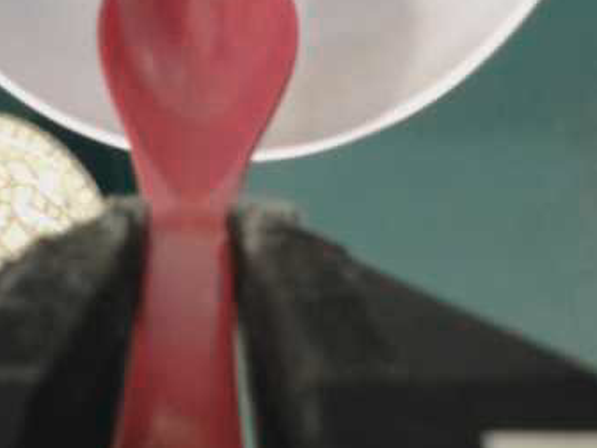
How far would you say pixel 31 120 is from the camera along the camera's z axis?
29.4 centimetres

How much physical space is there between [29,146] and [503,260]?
0.12 metres

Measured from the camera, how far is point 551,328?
299 millimetres

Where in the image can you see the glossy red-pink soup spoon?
(198, 73)

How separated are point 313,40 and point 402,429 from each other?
0.570 ft

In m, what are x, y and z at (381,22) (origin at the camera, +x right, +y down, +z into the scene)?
(0.017, -0.042, 0.240)

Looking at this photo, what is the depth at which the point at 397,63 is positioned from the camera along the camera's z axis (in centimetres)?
23.1

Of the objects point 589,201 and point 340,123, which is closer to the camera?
point 340,123

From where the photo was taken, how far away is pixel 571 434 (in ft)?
0.27

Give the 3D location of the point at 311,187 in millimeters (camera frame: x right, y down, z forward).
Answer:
(3, -9, 300)

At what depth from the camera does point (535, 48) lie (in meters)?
0.28

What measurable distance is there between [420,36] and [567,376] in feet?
0.49

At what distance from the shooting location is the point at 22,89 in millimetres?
231

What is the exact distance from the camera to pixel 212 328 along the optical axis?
152 mm

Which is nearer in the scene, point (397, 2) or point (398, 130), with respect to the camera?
point (397, 2)

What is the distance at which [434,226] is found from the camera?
0.974ft

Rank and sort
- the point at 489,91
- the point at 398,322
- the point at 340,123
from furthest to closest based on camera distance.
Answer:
the point at 489,91, the point at 340,123, the point at 398,322

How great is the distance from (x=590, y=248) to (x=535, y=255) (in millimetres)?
13
